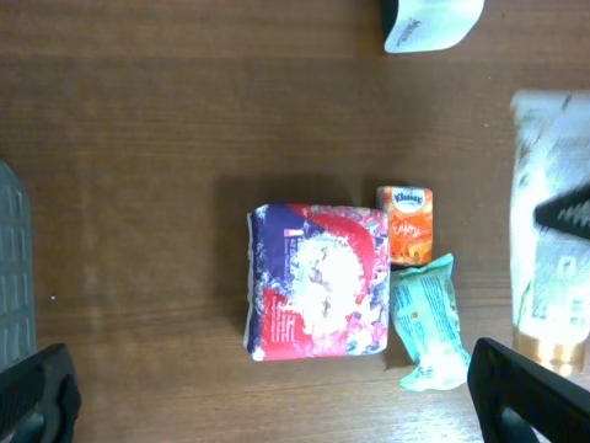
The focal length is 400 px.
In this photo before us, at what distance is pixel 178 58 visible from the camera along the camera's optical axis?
15.57 inches

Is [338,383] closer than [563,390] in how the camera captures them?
No

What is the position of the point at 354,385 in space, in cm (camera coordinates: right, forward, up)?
(5.9, 40.3, -16.5)

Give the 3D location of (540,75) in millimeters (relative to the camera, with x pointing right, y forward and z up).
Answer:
(282, 470, 168)

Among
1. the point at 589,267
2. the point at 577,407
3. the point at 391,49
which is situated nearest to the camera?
the point at 577,407

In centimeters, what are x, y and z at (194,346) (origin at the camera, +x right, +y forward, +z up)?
(-9.6, 37.7, -11.9)

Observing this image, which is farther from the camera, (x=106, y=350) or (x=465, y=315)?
(x=465, y=315)

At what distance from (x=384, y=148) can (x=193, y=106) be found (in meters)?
0.202

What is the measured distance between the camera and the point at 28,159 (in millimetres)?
361

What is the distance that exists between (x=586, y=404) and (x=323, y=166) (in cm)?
35.8

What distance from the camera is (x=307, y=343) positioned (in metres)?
0.340

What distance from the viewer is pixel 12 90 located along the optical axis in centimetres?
36.3

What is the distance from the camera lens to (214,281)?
0.385m

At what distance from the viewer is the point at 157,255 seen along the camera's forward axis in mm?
377

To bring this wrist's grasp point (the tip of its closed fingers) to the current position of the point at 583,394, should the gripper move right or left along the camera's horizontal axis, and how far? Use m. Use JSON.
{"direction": "right", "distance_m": 0.055}

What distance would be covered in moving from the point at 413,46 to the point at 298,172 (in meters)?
0.186

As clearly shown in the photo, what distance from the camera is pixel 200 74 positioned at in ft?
1.307

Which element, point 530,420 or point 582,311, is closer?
point 530,420

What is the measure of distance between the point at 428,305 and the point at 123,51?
38.5cm

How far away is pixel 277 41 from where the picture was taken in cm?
41.6

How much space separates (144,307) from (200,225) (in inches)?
3.67

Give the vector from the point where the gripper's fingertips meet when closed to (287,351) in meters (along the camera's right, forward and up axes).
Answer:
(-0.002, 0.244, -0.076)

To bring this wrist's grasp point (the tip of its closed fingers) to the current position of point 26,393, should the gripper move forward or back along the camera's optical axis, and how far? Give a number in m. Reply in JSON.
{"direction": "back", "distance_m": 0.018}

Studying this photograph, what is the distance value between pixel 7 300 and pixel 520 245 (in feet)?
1.311

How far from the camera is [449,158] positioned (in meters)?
0.441

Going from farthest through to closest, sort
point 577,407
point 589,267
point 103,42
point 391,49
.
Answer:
point 391,49
point 103,42
point 589,267
point 577,407

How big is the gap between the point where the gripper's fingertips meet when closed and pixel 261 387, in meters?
0.318
